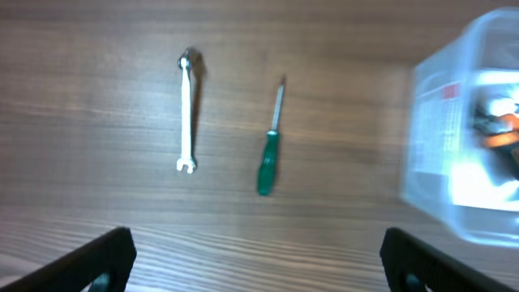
1. Does reaching the container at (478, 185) mean moving the hand left or right?
Right
2. What's the sideways correction so the jaws line up with the green screwdriver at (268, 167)?
0.01 m to the right
3. How far does the hand need to go straight ahead to be even with the green screwdriver?
0.18 m
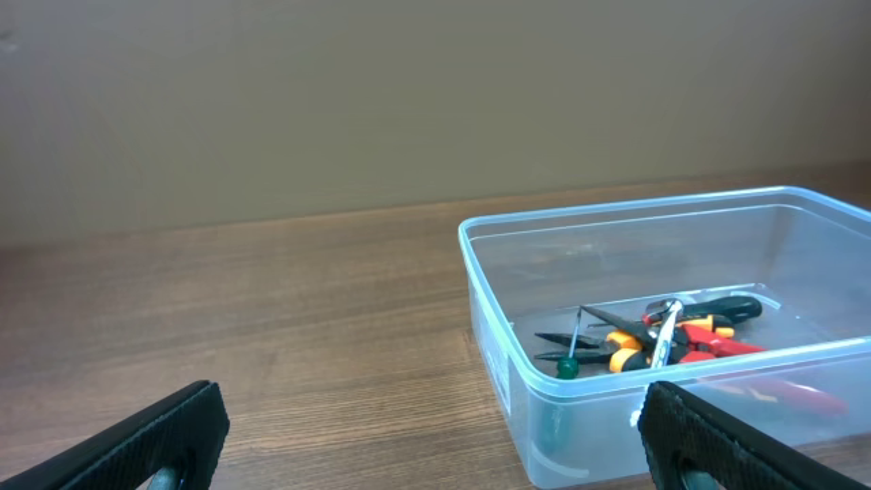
4. Does reaching the green screwdriver mean moving the hand left or right?
Right
5. What's the sideways correction so the jaws line up with the container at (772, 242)?
0.30 m to the right
6. How far does the hand need to go straight ahead to be even with the green screwdriver?
0.17 m
